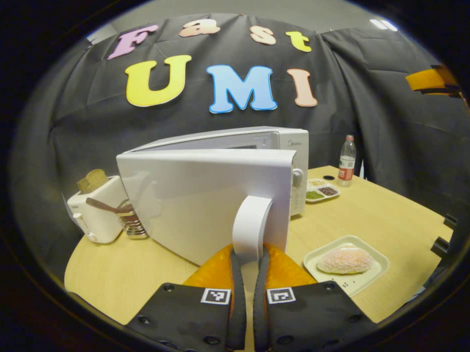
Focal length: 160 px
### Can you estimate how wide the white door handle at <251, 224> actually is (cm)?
2.3 centimetres

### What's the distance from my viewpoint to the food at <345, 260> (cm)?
22.8 centimetres

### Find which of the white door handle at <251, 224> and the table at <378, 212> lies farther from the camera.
The table

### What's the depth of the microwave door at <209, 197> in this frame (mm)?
152 millimetres

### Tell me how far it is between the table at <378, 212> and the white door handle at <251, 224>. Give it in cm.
52.1 centimetres

